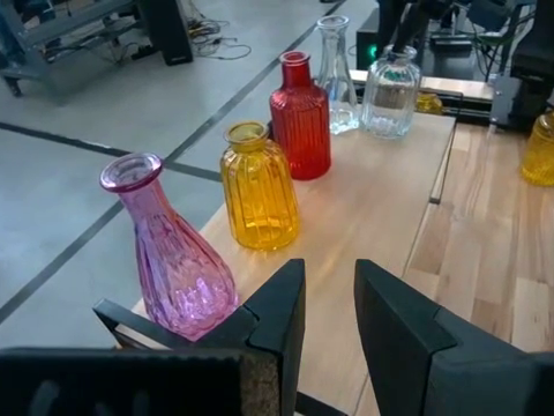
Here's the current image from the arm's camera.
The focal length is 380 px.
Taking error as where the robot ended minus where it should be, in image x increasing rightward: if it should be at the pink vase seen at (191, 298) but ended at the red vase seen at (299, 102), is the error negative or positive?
Positive.
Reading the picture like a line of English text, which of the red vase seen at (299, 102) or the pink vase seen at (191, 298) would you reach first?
The pink vase.
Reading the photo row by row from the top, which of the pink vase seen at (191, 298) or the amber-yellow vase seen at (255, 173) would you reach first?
The amber-yellow vase.
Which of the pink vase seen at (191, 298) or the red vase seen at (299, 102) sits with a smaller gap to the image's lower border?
The pink vase.
